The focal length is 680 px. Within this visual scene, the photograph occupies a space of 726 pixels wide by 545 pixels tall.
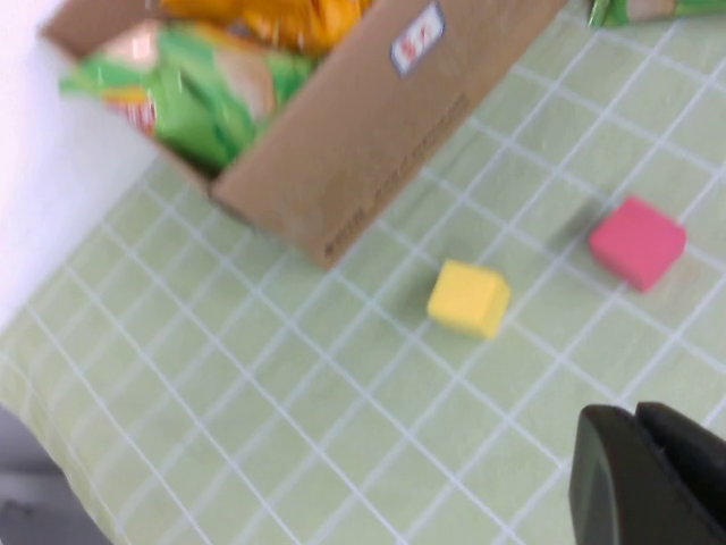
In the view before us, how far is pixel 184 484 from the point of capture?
0.49m

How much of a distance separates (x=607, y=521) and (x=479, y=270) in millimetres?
331

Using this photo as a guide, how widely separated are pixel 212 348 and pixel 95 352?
0.11m

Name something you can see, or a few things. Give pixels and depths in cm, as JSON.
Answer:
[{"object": "yellow cube", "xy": [470, 298], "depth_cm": 41.5}]

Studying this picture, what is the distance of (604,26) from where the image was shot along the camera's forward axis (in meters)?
0.48

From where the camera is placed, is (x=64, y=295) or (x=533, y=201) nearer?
(x=533, y=201)

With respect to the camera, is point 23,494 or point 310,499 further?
point 23,494

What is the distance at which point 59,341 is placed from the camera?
0.58 m

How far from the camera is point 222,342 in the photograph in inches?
20.32

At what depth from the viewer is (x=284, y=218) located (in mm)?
409

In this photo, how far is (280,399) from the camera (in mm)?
482

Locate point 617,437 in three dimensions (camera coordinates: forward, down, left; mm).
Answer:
(97, 22, -36)

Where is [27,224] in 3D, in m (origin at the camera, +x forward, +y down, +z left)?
(0.568, -0.047, 0.272)

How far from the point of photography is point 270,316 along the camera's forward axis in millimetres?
507

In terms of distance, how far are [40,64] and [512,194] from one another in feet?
1.12

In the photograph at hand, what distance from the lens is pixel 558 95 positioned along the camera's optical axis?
18.68 inches

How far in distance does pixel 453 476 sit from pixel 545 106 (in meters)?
0.26

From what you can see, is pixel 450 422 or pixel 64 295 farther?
pixel 64 295
